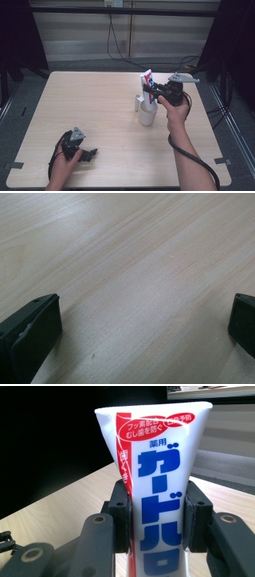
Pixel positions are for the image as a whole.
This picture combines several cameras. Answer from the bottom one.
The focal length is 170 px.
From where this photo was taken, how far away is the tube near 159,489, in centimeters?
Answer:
It's roughly 8.1 cm from the lens.
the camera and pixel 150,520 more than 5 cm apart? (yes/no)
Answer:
yes
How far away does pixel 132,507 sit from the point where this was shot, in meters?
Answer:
It's about 0.084 m away.
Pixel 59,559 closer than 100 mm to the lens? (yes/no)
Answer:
yes
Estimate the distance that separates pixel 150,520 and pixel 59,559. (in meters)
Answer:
0.042 m
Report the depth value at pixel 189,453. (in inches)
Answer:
It's about 3.0 in away.
